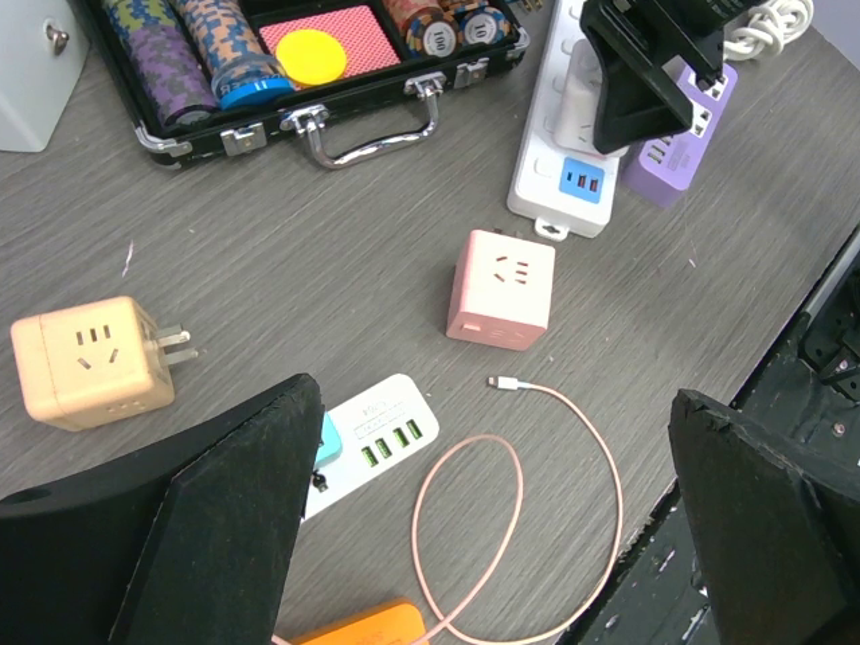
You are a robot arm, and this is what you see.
When the plug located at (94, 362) is spotted after the white power strip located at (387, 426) during a straight side-to-side glance across the photo, toward which side, left or right, is the glance moving?
left
If the plug gets towed away from the middle of the image, which side goes first, left or right?
left
